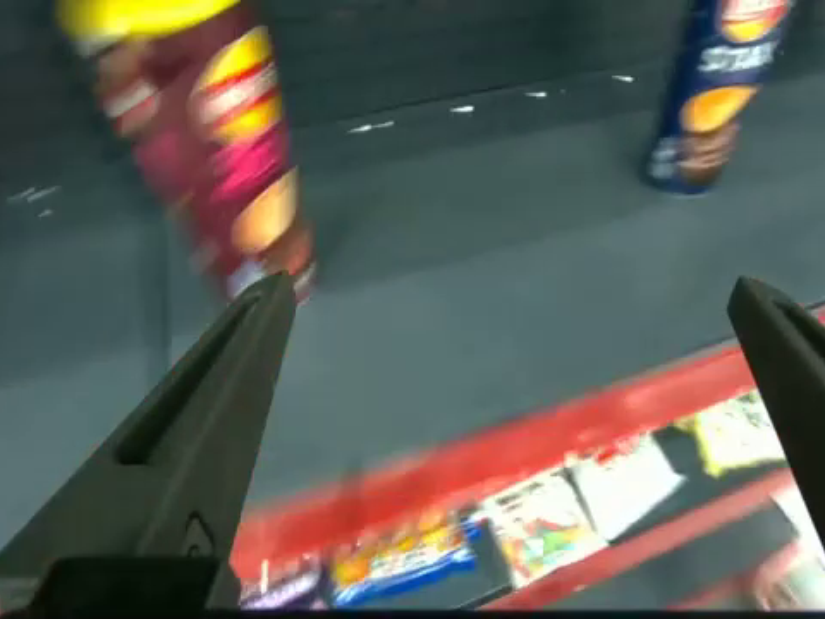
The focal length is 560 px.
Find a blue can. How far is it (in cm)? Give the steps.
Position in the image: (715, 86)
Endpoints: (670, 74), (747, 102)
Span in pixels = √((747 - 670)² + (102 - 74)²) = 82 px
True span ≈ 6.1 cm
Distance from the camera = focal length × true span / span in pixels = 560 × 6.1 / 82 = 41.7 cm
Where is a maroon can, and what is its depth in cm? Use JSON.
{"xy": [207, 140], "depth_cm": 28.7}
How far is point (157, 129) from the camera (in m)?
0.290
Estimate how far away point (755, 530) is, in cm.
107.7
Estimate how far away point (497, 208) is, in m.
0.471
